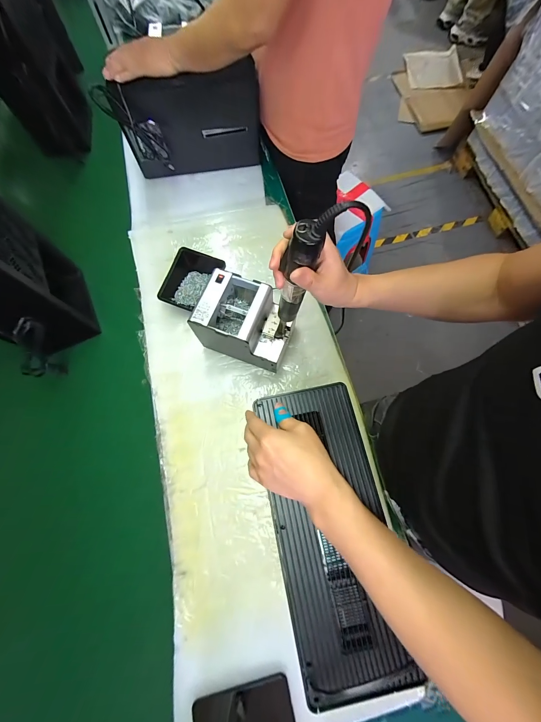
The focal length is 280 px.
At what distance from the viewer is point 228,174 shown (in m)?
0.829

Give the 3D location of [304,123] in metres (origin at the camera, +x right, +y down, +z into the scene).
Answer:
(0.081, -0.575, 0.672)

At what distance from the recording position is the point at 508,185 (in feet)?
4.804

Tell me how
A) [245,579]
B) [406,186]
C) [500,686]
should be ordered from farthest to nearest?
[406,186]
[245,579]
[500,686]

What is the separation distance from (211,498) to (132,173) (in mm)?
904

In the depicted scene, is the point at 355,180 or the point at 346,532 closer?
the point at 346,532

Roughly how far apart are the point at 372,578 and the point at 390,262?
172.9 centimetres

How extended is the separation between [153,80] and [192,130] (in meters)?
0.122

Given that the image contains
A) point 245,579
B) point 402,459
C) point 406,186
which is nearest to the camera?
point 402,459

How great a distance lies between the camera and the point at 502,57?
1274mm

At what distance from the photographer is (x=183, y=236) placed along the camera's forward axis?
2.502 feet

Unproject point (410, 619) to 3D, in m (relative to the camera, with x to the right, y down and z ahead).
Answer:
(0.120, 0.222, 0.242)

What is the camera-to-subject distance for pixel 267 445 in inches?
13.14

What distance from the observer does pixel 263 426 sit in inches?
13.80

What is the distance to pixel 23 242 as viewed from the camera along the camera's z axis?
0.538m

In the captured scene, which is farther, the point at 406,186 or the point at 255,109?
the point at 406,186

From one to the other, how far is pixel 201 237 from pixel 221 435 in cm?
52.7

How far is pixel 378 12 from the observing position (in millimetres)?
574

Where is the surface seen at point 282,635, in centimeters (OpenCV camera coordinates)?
(2.0, 47.3, 48.5)

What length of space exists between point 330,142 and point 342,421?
0.721m

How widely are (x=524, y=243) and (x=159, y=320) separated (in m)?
1.865

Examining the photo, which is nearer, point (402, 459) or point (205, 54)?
point (402, 459)

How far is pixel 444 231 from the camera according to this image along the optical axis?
1707 mm
